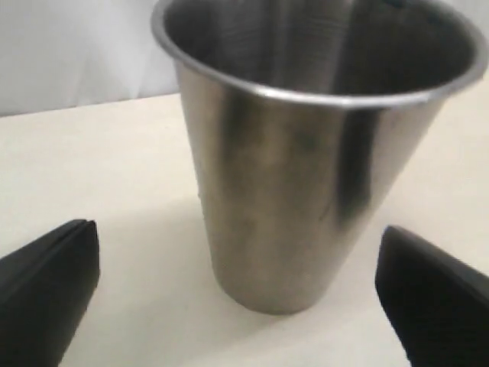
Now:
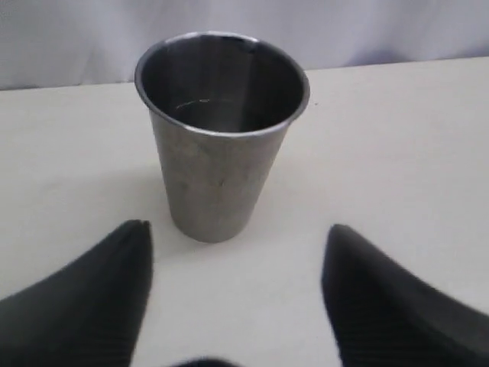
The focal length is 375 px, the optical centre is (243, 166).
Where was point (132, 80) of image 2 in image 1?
[141, 96]
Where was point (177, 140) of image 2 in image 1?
[244, 130]
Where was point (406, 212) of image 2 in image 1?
out of view
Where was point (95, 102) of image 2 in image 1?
[96, 126]
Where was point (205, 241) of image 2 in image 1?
[273, 313]
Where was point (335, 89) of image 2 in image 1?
hidden
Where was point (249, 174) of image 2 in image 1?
[374, 192]
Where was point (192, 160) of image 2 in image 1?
[273, 171]
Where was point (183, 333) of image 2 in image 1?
out of view
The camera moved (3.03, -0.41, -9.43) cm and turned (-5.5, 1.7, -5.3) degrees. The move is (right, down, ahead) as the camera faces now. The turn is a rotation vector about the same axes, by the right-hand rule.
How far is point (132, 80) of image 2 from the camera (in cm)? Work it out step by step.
Match in image 1: (141, 96)
Lens distortion: small
With the camera's turn undone = (141, 96) rotated by (5.5, -1.7, 5.3) degrees = (135, 47)
Disparity in y = 47 − 80 = -33 px
Pixels from centre = 47 − 166 = -119 px
Depth = (focal length × move down − pixels from centre × move ahead) ÷ disparity = (375 × (-0.41) − (-119) × (-9.43)) ÷ (-33) = (-153.75 − 1122.17) ÷ (-33) = -1275.92 ÷ (-33) = 38.7 cm
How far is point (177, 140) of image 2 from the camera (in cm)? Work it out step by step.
Match in image 1: (244, 130)
Lens distortion: small
With the camera's turn undone = (244, 130) rotated by (5.5, -1.7, 5.3) degrees = (238, 93)
Disparity in x = 238 − 177 = 61 px
Pixels from centre = 238 − 243 = -5 px
Depth = (focal length × move right − pixels from centre × move ahead) ÷ disparity = (375 × 3.03 − (-5) × (-9.43)) ÷ 61 = (1136.25 − 47.15) ÷ 61 = 1089.1 ÷ 61 = 17.9 cm
